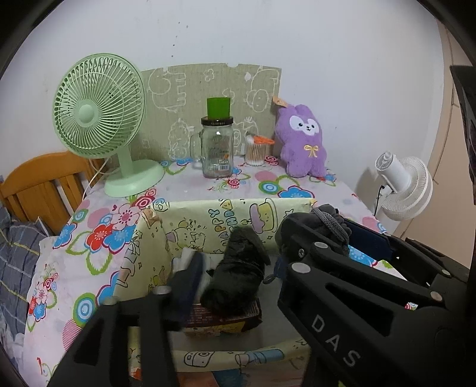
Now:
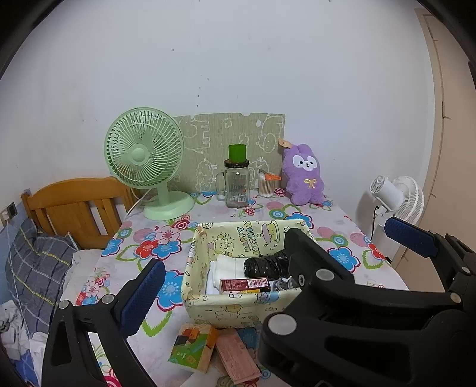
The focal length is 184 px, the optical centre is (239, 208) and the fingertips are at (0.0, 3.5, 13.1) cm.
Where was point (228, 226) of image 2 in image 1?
[195, 207]
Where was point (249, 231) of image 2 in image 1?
[228, 216]
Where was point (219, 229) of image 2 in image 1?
[181, 212]
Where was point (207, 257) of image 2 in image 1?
[166, 254]
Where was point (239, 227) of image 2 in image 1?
[213, 209]
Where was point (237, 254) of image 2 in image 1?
[211, 249]
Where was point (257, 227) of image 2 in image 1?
[241, 209]
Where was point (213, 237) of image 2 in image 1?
[173, 225]
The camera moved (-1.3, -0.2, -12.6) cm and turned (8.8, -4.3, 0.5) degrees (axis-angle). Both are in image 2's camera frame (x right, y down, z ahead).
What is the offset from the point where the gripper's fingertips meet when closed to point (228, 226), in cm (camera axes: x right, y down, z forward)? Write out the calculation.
Match in image 1: (195, 207)
Lens distortion: small
With the camera's turn undone = (195, 207) rotated by (-8.8, 4.3, -0.5) degrees = (209, 236)
Disparity in x = 209 - 228 = -19 px
Pixels from centre = 209 - 239 = -30 px
Depth = (focal length * move right - pixels from centre * move ahead) / disparity = (184 * (-1.3) - (-30) * (-12.6)) / (-19) = (-239.2 - 378) / (-19) = -617.2 / (-19) = 32.5 cm
Right of the camera = (x - centre x) * depth / focal length = (228 - 239) * 32.5 / 184 = -1.9 cm
Down from the camera = (y - centre y) * depth / focal length = (226 - 208) * 32.5 / 184 = 3.2 cm
From the fingertips = (right, down, depth) - fingertips = (-1.9, 3.2, 32.5) - (0.0, 3.5, 13.1) = (-1.9, -0.3, 19.4) cm
Would closing now pinch that exact spot? no
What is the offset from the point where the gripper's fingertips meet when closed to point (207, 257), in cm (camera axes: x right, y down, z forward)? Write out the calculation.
Match in image 1: (166, 254)
Lens distortion: too large to triangulate
Depth by eye ≈ 32.5 cm
Right of the camera ≈ -6.0 cm
Down from the camera ≈ 9.0 cm
From the fingertips = (right, down, depth) - fingertips = (-6.0, 9.0, 32.5) - (0.0, 3.5, 13.1) = (-6.0, 5.5, 19.4) cm
Would closing now pinch that exact spot? no
